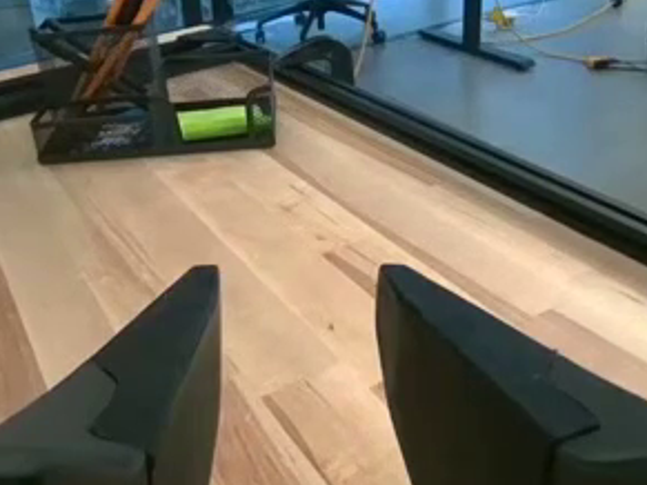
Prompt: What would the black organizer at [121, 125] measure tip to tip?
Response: Approx. 22.8 cm.

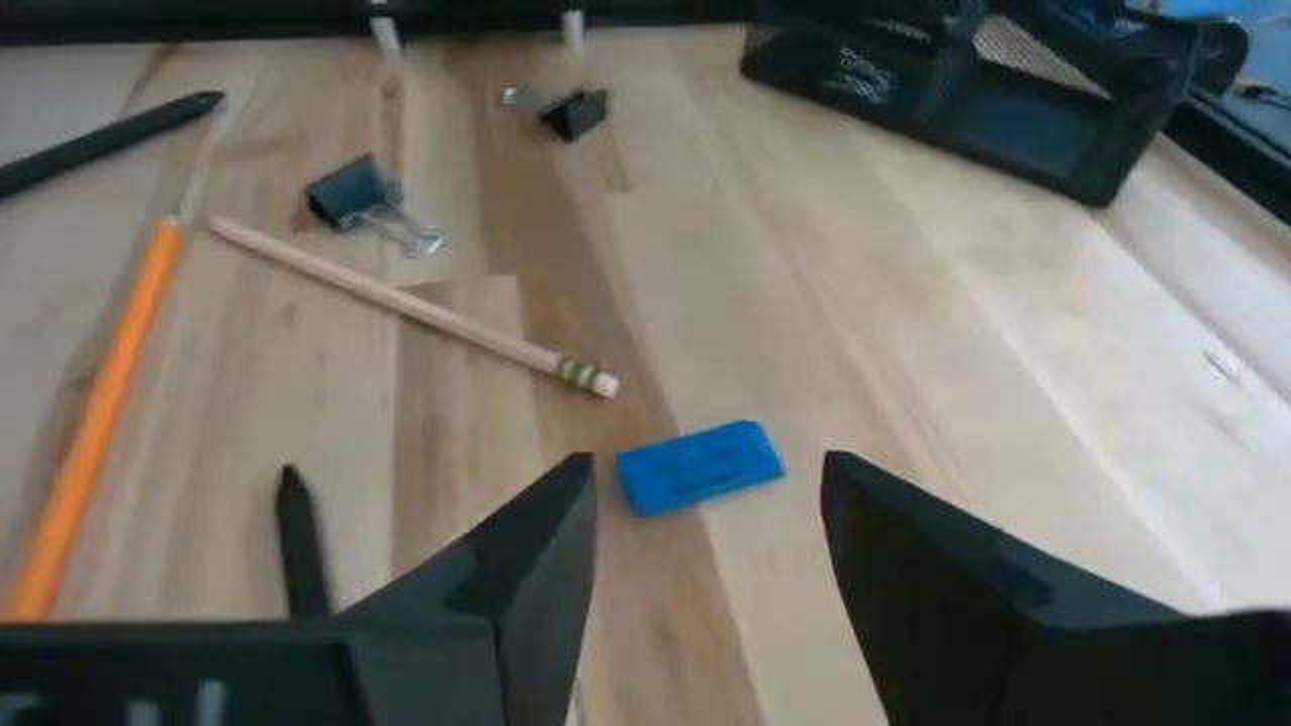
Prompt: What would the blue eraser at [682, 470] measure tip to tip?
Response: Approx. 4.7 cm.

